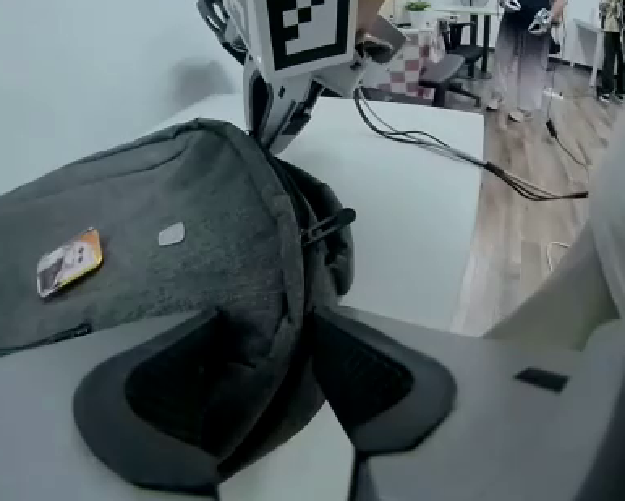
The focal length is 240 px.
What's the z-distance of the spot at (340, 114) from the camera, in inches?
12.6 in
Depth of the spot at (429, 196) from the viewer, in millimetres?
202 mm
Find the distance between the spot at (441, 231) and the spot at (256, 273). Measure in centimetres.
13.8 cm
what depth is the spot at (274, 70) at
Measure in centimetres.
11.3 cm
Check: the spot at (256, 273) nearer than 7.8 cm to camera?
no
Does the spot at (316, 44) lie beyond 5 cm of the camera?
yes
